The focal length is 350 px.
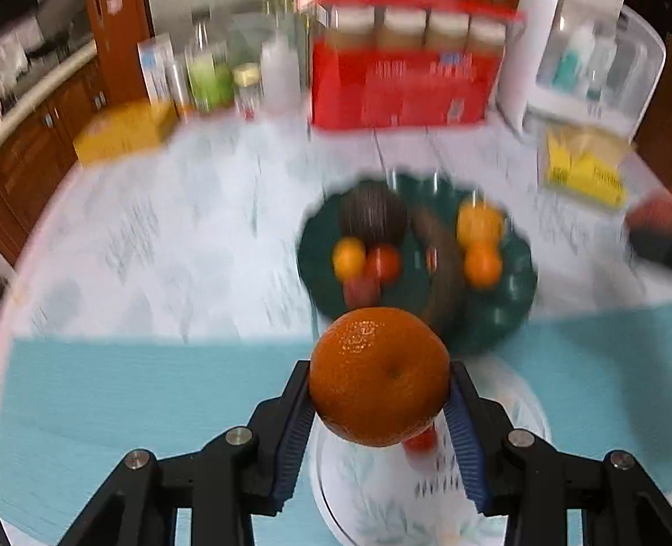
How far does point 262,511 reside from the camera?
64 millimetres

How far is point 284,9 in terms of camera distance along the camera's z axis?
502 millimetres

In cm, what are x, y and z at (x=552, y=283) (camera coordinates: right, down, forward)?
(23.6, 1.0, 33.4)

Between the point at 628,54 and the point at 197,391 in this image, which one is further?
the point at 628,54

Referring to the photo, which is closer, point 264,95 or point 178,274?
point 178,274

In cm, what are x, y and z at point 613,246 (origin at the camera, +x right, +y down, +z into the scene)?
(37.1, -3.9, 36.5)

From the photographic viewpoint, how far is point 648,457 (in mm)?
206

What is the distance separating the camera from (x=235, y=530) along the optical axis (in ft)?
0.162

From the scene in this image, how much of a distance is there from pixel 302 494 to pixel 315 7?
0.493 m

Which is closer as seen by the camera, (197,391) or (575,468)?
(575,468)

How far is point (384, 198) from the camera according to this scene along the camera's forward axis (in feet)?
1.057

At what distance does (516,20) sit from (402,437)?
552mm

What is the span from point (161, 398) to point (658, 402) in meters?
0.501

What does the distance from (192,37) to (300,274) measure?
1.478 feet

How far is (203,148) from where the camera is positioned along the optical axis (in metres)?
0.488

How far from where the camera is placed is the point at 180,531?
201mm

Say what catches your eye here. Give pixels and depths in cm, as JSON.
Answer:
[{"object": "white appliance", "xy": [583, 66], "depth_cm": 41.5}, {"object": "red box", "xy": [406, 78], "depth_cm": 41.6}, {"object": "dark green plate", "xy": [514, 289], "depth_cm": 31.0}, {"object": "yellow tissue pack", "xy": [586, 166], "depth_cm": 37.9}, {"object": "yellow box", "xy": [126, 132], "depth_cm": 46.5}]

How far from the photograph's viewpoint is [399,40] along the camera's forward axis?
14.66 inches
